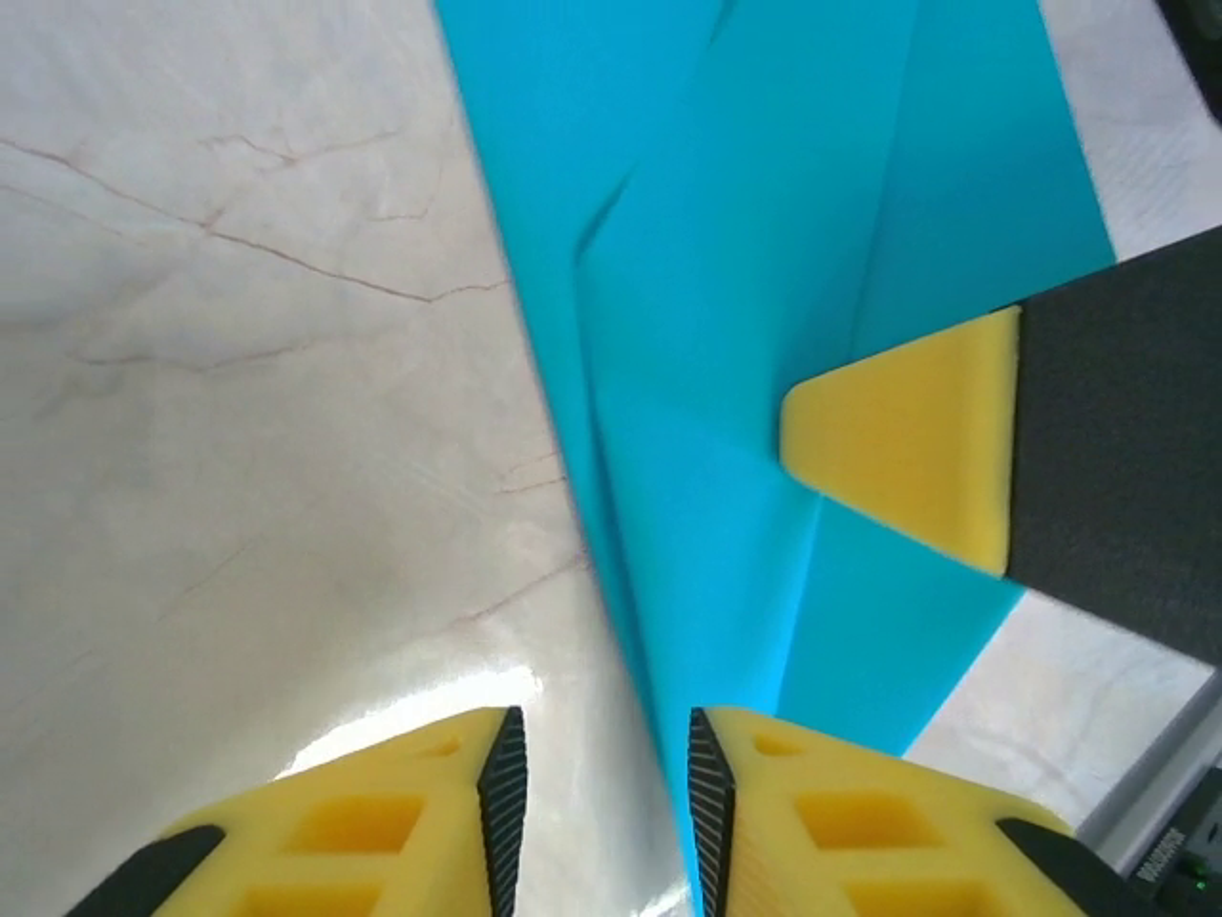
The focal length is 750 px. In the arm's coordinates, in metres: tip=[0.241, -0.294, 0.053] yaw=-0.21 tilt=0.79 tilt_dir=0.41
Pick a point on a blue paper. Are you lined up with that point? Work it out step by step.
Blue paper: pixel (753, 191)
Going straight down, the gripper lands at: (469, 679)
Offset right in the picture ≈ 0.050 m
Offset up in the picture ≈ 0.083 m
Picture right, in the arm's axes = (cos(yaw), sin(yaw)) = (cos(-0.21), sin(-0.21)) = (0.978, -0.208)
Picture up, in the arm's axes = (-sin(yaw), cos(yaw)) = (0.208, 0.978)
Move = offset right * picture right + offset up * picture up = 0.050 * (0.978, -0.208) + 0.083 * (0.208, 0.978) = (0.066, 0.071) m
Target = tip + move = (0.241, -0.294) + (0.066, 0.071) = (0.307, -0.223) m
Distance to move = sqrt(0.066^2 + 0.071^2) = 0.097 m
Lined up (within 0.02 m)? 0.097 >= 0.02, so no
